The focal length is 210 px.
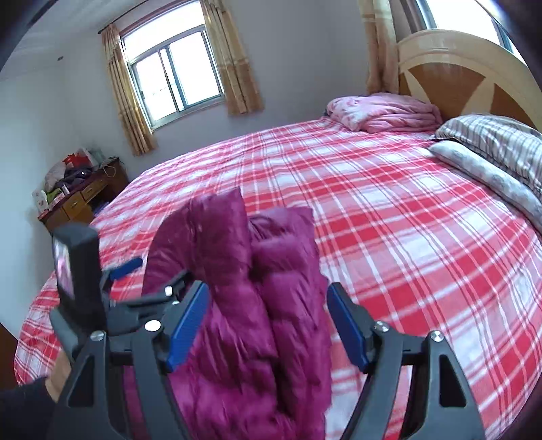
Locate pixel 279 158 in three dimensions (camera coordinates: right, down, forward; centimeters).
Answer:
(5.1, -24.3, 66.7)

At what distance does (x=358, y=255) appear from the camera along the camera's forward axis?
266 mm

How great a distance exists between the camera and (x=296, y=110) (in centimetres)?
181.6

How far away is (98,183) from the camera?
166.0 cm

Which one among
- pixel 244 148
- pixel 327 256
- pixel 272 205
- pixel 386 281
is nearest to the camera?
pixel 386 281

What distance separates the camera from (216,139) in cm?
200.3

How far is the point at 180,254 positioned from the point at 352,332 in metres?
0.20

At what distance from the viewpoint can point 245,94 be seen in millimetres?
1643

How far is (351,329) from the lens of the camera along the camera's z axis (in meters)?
0.07

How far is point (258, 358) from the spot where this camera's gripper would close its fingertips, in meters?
0.06

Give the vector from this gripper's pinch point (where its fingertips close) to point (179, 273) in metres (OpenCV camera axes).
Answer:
(-0.095, 0.010, 0.082)

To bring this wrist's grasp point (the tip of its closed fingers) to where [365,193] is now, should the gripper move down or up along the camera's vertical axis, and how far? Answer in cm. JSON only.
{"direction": "up", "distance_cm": 11.4}

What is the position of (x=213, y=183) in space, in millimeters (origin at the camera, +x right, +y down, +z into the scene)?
(-160, -150, 631)

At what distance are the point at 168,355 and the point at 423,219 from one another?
0.38m

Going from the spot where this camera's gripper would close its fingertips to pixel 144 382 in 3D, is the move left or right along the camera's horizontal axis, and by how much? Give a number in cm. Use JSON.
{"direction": "left", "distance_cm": 3.7}

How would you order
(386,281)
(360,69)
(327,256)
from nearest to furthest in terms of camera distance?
1. (386,281)
2. (327,256)
3. (360,69)

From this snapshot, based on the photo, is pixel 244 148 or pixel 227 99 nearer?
pixel 244 148

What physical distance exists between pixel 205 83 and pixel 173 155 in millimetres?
881

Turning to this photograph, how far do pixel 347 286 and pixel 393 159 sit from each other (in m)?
0.44

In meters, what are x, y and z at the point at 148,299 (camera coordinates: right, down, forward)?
(-0.109, 0.064, 0.166)

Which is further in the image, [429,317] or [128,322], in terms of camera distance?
[429,317]

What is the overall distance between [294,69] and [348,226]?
2.01 metres

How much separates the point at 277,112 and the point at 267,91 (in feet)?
0.81

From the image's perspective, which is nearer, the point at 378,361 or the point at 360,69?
the point at 378,361

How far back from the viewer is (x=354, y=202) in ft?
1.20

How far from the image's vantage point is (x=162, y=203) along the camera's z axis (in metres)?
0.64

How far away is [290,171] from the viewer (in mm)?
554
